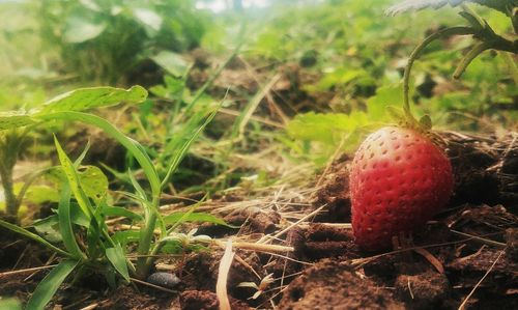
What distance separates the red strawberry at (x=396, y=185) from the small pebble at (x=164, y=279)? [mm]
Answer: ~69 millimeters
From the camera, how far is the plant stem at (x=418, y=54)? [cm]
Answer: ~21.4 centimeters
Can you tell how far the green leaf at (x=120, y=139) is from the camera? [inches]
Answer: ~8.2 inches
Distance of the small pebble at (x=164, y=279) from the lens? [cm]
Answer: ~20.4 centimeters
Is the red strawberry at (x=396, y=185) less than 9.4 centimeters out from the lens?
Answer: No
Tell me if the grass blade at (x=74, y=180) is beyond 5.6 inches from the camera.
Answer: Yes
